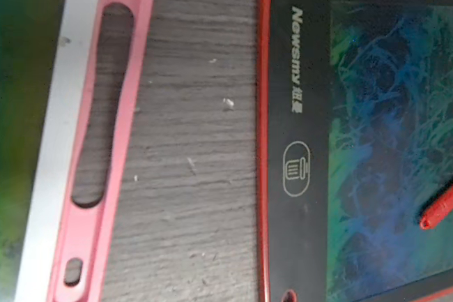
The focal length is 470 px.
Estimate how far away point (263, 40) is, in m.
0.167
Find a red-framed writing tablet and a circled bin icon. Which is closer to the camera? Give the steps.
Red-framed writing tablet: at (398, 130), depth: about 20.4 cm
Circled bin icon: at (296, 167), depth: about 18.1 cm
Depths: 18.1 < 20.4
Closer to the camera: circled bin icon
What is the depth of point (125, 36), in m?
0.146
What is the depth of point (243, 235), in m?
0.177
